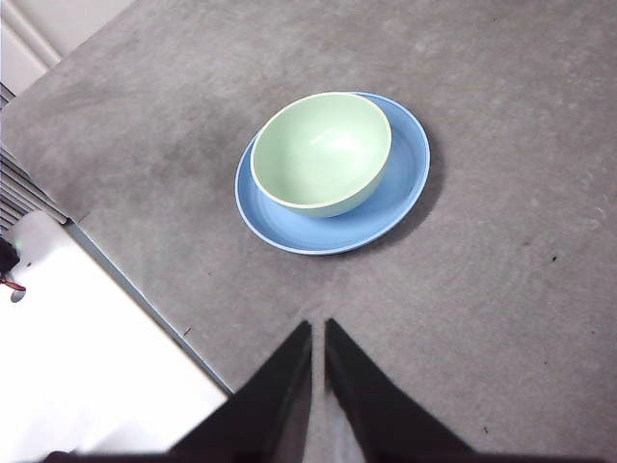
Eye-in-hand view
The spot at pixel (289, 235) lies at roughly 0.426 metres from the camera.
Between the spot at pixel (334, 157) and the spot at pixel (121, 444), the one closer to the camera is the spot at pixel (121, 444).
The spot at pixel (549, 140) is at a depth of 0.414 metres.
